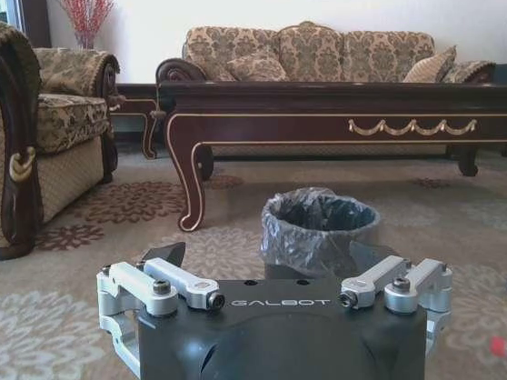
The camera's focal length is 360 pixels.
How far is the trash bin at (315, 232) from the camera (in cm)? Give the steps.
Real size: about 19.9 cm
Opposite edges: (264, 231), (377, 235)
Apparent size = sqrt((377 - 264)^2 + (235 - 231)^2) = 113 px
Distance = focal length * real size / apparent size = 360 * 19.9 / 113 = 63.4 cm
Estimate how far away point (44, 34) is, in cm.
286.9
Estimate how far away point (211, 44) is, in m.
2.79
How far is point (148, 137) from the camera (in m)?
2.43
